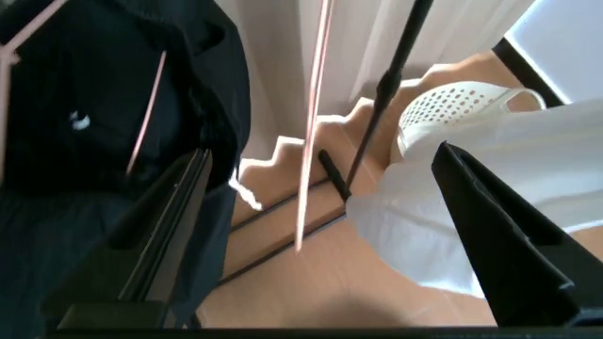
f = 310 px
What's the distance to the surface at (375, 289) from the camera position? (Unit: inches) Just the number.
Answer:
46.8
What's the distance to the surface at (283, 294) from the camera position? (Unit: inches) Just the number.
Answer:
47.8
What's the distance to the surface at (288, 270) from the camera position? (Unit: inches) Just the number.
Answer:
48.9
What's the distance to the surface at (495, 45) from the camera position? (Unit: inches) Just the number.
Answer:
56.9
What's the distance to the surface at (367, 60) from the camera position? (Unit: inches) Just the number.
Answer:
39.8
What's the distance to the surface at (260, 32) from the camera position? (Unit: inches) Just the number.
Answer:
28.5
